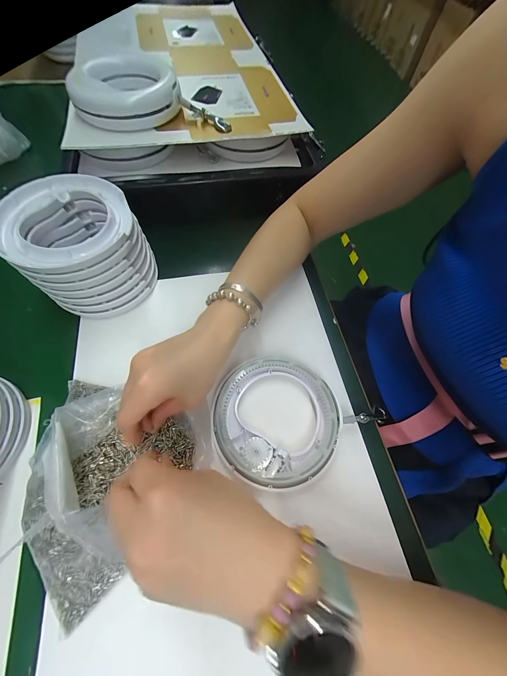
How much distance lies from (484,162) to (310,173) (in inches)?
9.26

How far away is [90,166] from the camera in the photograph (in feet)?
1.067

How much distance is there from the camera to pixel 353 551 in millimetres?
213

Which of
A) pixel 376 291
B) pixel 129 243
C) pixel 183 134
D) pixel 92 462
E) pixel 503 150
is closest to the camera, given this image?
pixel 503 150

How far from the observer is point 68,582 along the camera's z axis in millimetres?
191

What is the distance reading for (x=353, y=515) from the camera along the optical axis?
23.2 cm

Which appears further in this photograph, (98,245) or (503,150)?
(98,245)

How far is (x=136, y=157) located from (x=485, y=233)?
37.7 centimetres

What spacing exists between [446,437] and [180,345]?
1.201ft

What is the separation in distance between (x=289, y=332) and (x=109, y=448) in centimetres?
23.9

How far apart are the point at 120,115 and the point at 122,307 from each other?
0.219m

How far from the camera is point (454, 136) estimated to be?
182 mm

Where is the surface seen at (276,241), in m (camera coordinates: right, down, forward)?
(0.026, -0.112, 0.284)

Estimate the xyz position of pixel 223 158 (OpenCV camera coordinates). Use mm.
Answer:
(-42, -253, 344)

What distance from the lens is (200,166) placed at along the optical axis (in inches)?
13.27

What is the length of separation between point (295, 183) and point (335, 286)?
20.4 centimetres

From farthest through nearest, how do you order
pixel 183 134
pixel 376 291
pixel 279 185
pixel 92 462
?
pixel 376 291 > pixel 279 185 > pixel 183 134 > pixel 92 462

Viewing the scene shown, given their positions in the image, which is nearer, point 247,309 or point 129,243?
point 247,309

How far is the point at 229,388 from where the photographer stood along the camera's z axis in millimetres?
263

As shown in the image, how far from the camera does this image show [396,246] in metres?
0.436

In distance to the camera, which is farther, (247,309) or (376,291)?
(376,291)

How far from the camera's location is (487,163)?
17.1cm

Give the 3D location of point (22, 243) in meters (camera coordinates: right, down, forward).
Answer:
(-0.226, -0.092, 0.240)
